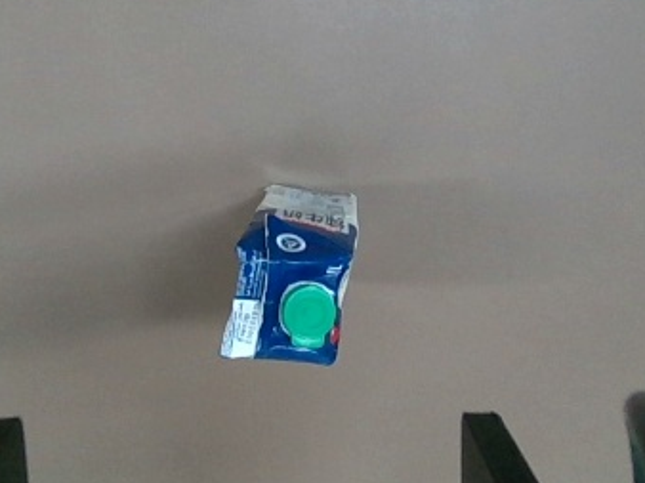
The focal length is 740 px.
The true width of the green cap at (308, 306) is 1.2 inches.
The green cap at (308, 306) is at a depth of 16.6 inches.
